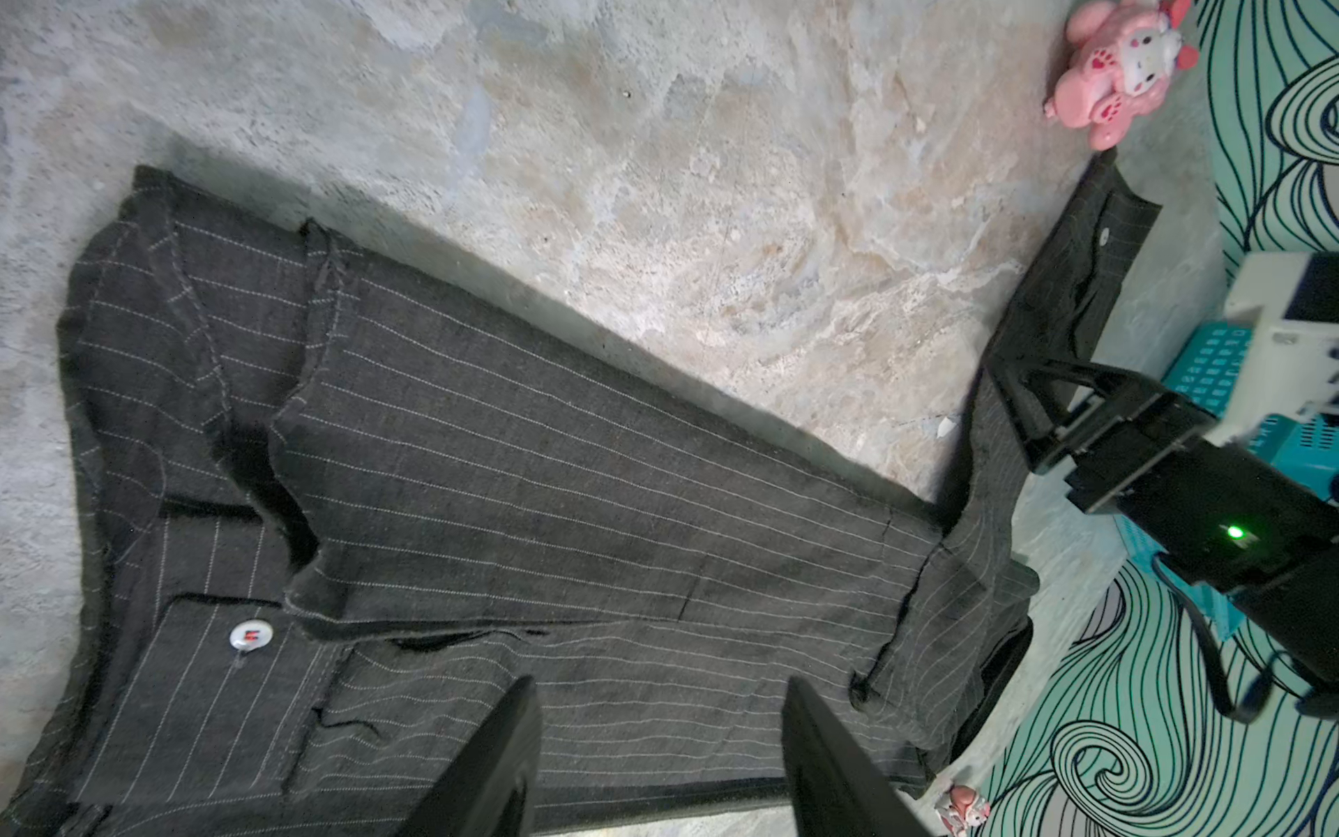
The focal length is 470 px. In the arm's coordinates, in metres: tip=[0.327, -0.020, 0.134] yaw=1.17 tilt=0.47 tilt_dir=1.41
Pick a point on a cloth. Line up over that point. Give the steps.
Cloth: at (360, 466)
Going straight down, the gripper lands at: (528, 464)
Offset right in the image ≈ -0.058 m
Offset up in the image ≈ 0.011 m
Image right, in the arm's axes = (cos(yaw), sin(yaw)) = (cos(1.17), sin(1.17)) = (0.390, 0.921)
Image up, in the arm's axes = (-sin(yaw), cos(yaw)) = (-0.921, 0.390)
Move = offset right × image right + offset up × image up = -0.058 × (0.390, 0.921) + 0.011 × (-0.921, 0.390) = (-0.033, -0.049) m
New position = tip + move = (0.327, -0.020) + (-0.033, -0.049) = (0.294, -0.069) m
Distance to move = √((-0.033)² + (-0.049)²) = 0.059 m
Lined up before moving (within 0.02 m)? 0.059 ≥ 0.02, so no
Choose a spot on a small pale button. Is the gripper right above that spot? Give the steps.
Small pale button: at (253, 635)
Going straight down, the gripper lands at: (528, 464)
Offset right in the image ≈ -0.101 m
Offset up in the image ≈ -0.042 m
Image right, in the arm's axes = (cos(yaw), sin(yaw)) = (cos(1.17), sin(1.17)) = (0.390, 0.921)
Image up, in the arm's axes = (-sin(yaw), cos(yaw)) = (-0.921, 0.390)
Move = offset right × image right + offset up × image up = -0.101 × (0.390, 0.921) + (-0.042) × (-0.921, 0.390) = (-0.001, -0.109) m
New position = tip + move = (0.327, -0.020) + (-0.001, -0.109) = (0.326, -0.129) m
Distance to move = √((-0.001)² + (-0.109)²) = 0.109 m
Lined up (within 0.02 m)? 0.109 ≥ 0.02, so no
